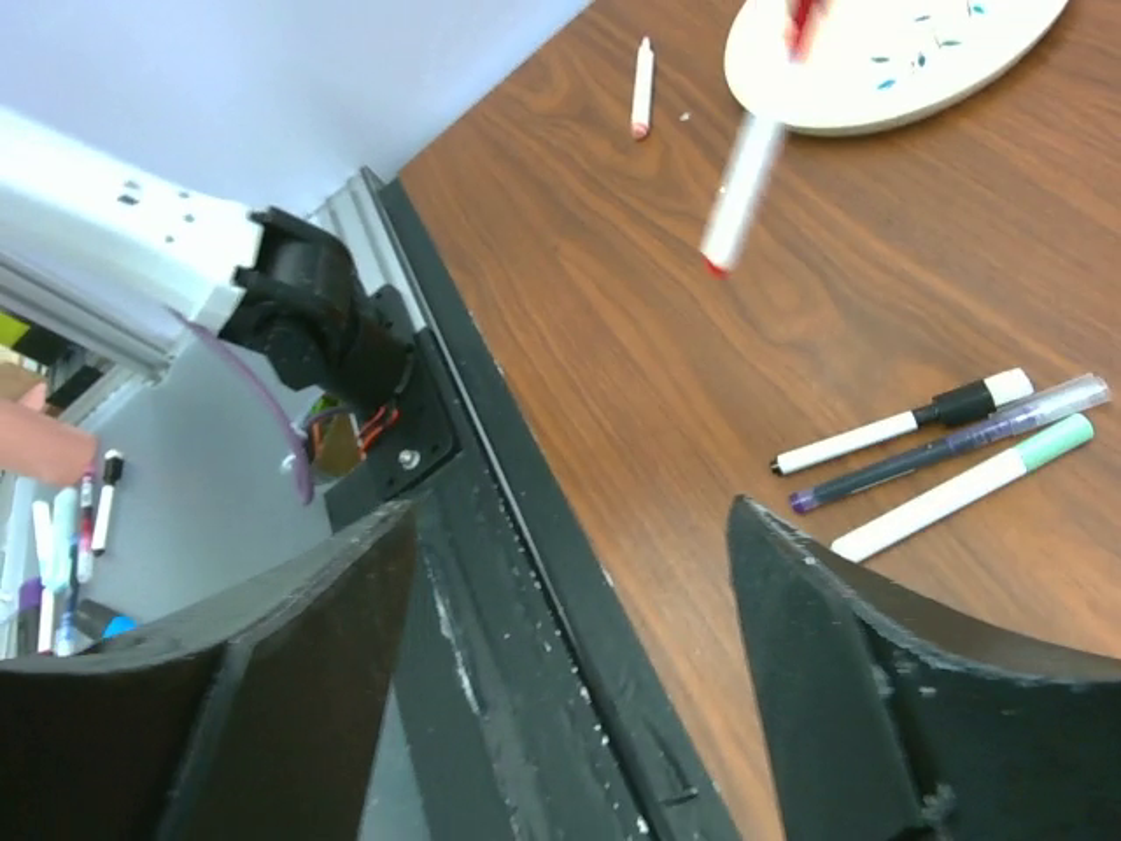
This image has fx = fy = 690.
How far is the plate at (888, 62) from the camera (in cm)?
43.9
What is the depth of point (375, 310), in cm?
54.8
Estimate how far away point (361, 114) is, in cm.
66.1
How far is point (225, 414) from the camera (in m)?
0.63
